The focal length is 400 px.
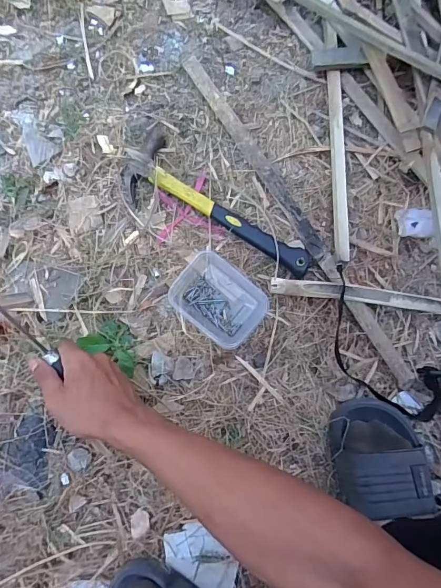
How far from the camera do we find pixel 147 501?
49.4 cm

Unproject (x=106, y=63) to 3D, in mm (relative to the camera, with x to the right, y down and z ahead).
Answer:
(-158, -318, 547)

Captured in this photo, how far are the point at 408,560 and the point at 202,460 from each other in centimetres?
15.9

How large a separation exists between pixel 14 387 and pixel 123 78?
1.418 ft

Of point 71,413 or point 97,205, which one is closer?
point 71,413

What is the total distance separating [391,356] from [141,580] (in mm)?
408

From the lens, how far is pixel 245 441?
1.640 ft

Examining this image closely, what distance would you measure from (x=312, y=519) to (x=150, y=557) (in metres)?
0.306

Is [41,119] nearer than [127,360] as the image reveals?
No

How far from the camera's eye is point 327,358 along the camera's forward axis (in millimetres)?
522

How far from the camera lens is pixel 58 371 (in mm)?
411

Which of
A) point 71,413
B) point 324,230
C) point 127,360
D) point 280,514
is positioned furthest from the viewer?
point 324,230

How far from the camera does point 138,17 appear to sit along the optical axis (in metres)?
0.555

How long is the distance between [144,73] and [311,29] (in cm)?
23.9

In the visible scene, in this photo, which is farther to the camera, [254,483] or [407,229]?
[407,229]

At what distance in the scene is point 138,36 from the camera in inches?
21.84

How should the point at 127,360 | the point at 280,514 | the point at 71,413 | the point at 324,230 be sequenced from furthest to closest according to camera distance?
the point at 324,230, the point at 127,360, the point at 71,413, the point at 280,514

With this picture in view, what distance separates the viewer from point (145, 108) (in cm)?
53.8

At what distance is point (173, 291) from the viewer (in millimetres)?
475

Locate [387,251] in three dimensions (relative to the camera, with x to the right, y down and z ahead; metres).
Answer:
(0.221, -0.057, 0.525)

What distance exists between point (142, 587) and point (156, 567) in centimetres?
2.4

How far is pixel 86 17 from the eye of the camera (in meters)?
0.552

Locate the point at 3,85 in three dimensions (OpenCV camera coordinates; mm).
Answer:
(-299, -286, 547)
